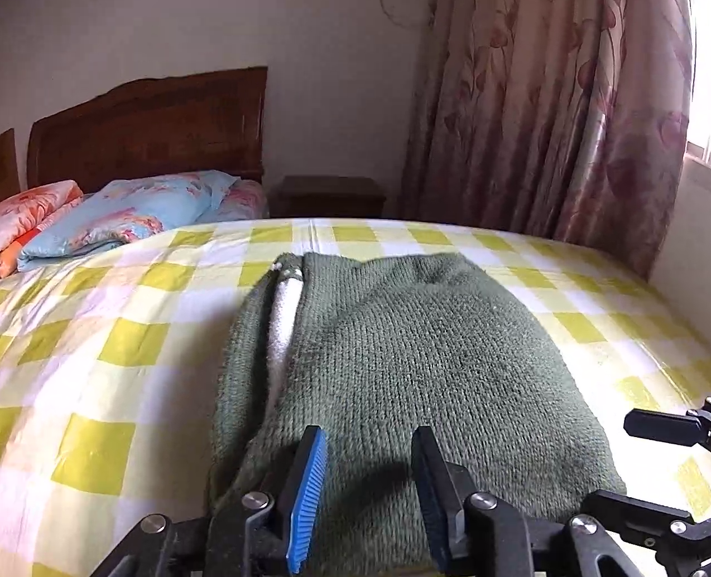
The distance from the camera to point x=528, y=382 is 6 inches.
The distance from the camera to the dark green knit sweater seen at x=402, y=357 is 6 inches.
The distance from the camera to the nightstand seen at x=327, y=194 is 59 inches.
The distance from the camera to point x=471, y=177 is 42 inches.
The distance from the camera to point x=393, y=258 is 11 inches.
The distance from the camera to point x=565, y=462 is 5 inches.
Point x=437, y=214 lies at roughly 54 inches from the camera.
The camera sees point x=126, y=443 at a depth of 7 inches.
